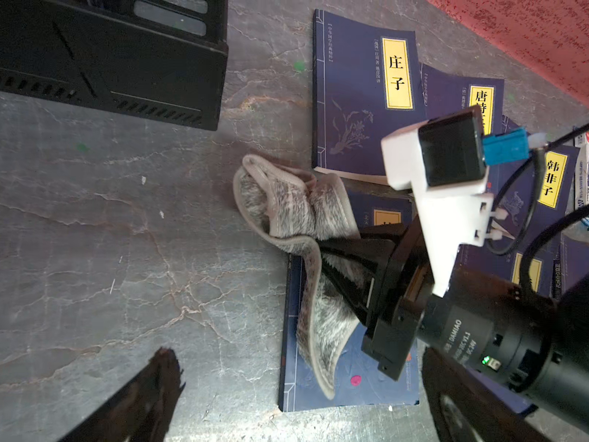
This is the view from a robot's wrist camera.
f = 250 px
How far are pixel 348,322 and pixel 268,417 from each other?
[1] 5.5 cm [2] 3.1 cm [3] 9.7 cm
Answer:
[3] 9.7 cm
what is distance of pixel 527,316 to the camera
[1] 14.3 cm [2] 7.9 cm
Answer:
[1] 14.3 cm
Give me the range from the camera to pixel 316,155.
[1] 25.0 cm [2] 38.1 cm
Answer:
[1] 25.0 cm
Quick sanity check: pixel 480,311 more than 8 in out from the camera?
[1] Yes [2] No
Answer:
[2] No
